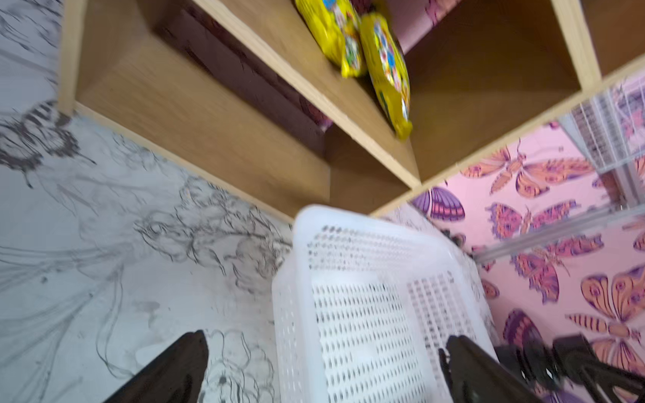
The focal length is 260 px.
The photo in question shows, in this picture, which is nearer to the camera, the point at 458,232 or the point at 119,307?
the point at 119,307

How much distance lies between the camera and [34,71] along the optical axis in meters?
0.24

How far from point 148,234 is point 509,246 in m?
0.94

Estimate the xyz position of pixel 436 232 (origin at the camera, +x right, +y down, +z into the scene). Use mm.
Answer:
(315, 82, 699)

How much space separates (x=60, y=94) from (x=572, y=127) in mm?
771

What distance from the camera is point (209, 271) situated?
265 millimetres

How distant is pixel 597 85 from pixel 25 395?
1.438ft

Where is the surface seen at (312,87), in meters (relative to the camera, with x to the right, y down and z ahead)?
(-0.008, -0.086, 0.207)

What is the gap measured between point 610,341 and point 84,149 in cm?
100.2

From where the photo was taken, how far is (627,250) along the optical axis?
0.62 metres

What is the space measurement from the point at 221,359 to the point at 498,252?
0.89 m

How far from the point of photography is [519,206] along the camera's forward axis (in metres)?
0.68

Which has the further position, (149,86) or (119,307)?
(149,86)

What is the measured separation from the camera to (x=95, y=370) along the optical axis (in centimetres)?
18.3

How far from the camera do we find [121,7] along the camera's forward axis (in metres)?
0.23

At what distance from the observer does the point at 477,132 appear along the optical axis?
253 millimetres

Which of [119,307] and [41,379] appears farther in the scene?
[119,307]

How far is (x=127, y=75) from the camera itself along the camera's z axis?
27.9cm

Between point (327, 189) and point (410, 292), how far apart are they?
0.23 metres

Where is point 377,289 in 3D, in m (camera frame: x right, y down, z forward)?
(0.090, 0.135, 0.415)

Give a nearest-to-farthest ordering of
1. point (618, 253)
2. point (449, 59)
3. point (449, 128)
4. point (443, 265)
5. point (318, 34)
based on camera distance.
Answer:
point (318, 34)
point (449, 128)
point (449, 59)
point (443, 265)
point (618, 253)

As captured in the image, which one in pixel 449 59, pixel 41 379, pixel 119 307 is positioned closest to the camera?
pixel 41 379

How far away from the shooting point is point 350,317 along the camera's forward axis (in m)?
0.35
